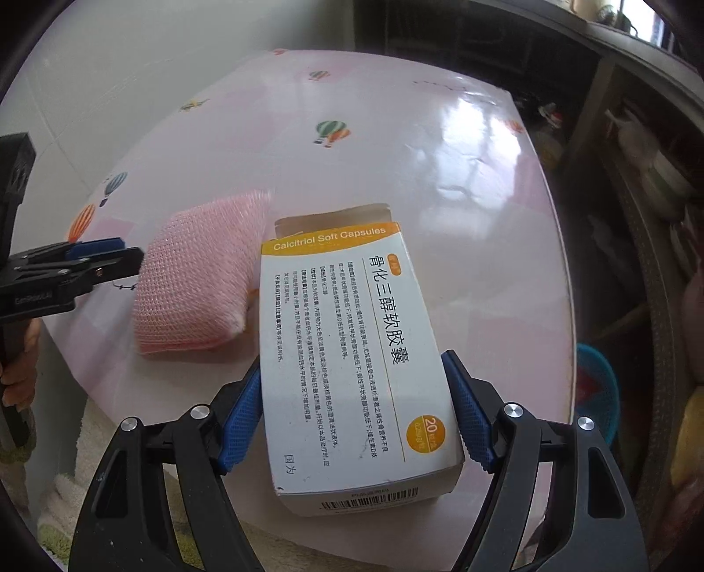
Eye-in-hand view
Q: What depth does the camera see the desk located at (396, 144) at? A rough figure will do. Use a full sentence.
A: The desk located at (396, 144) sits 7 inches from the camera.
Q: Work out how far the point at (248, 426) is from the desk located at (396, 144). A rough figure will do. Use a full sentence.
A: The straight-line distance between the point at (248, 426) and the desk located at (396, 144) is 8 inches.
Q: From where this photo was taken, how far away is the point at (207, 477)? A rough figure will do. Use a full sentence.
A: From the look of it, the point at (207, 477) is 2 inches from the camera.
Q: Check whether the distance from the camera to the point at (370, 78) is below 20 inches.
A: Yep
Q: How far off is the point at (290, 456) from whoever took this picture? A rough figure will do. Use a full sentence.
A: The z-distance from the camera to the point at (290, 456) is 3 inches.
